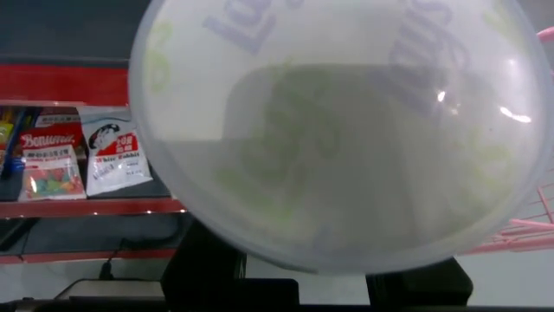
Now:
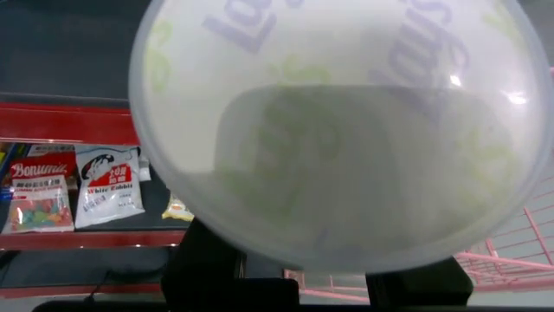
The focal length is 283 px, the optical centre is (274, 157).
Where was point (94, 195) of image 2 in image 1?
[103, 164]
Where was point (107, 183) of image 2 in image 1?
[115, 152]
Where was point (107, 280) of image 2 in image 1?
[123, 246]
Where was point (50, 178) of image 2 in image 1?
[59, 148]
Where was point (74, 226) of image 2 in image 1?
[86, 194]
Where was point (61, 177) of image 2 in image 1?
[70, 147]
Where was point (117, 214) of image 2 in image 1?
[126, 182]
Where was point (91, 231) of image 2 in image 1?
[103, 199]
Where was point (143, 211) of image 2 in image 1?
[151, 178]
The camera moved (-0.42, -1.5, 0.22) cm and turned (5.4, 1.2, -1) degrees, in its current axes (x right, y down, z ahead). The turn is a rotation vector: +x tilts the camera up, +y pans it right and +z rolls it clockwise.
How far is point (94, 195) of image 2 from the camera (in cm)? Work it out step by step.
In image 1: (103, 164)
Lens distortion: small
With the camera's turn undone = (103, 164) rotated by (-5.4, -1.2, 1) degrees = (93, 188)
Disparity in y = 188 − 195 = -7 px, too small to triangulate
Estimated depth ≈ 61.2 cm
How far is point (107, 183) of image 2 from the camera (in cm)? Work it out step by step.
In image 1: (115, 152)
Lens distortion: small
With the camera's turn undone = (115, 152) rotated by (-5.4, -1.2, 1) degrees = (107, 176)
Disparity in y = 176 − 183 = -7 px, too small to triangulate
Estimated depth ≈ 62.2 cm
